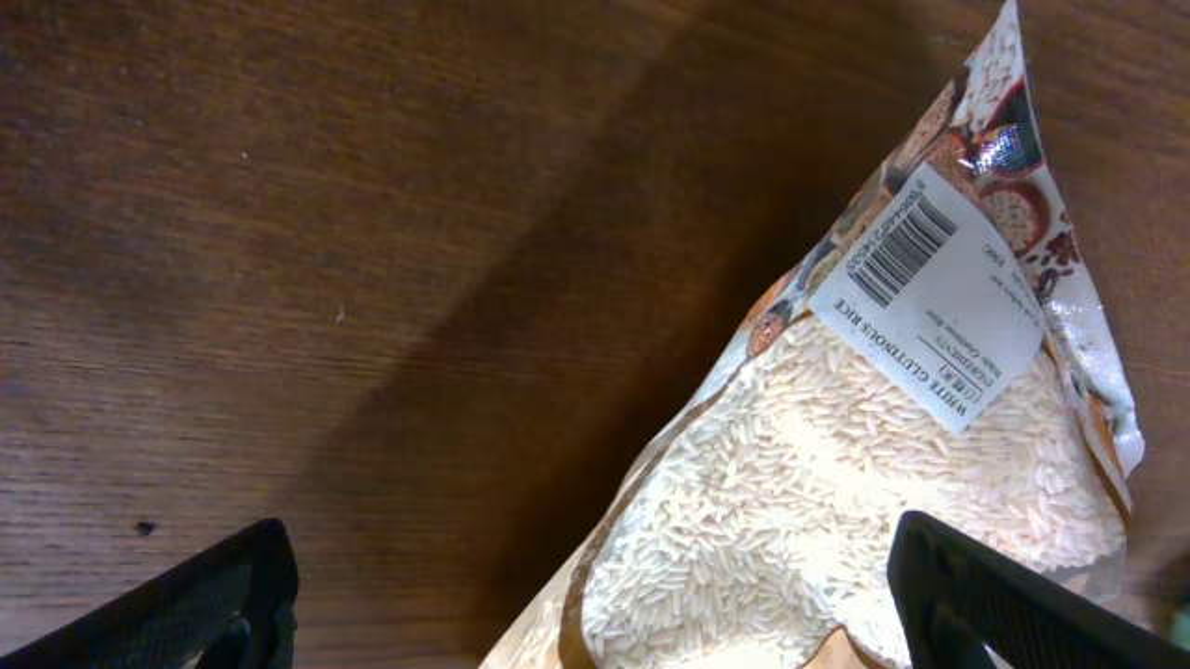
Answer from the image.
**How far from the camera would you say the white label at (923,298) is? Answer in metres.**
0.131

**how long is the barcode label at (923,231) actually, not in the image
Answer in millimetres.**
22

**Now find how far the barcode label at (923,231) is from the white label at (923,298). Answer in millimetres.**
15

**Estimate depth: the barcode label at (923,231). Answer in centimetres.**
12.7

